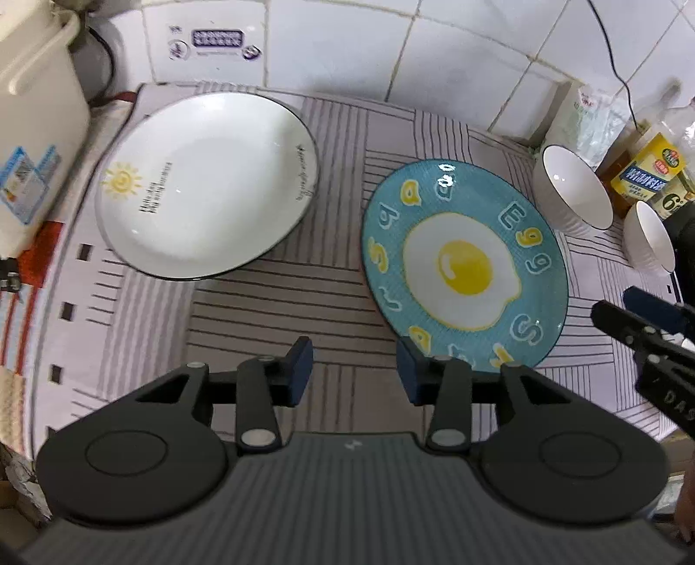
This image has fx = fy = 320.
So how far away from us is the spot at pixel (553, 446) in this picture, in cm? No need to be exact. 5
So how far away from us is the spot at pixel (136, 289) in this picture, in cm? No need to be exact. 21
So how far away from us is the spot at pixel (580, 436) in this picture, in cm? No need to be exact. 5
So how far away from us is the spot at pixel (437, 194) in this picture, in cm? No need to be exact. 28
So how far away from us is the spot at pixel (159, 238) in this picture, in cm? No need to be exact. 23
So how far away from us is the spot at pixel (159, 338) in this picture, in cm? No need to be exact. 21
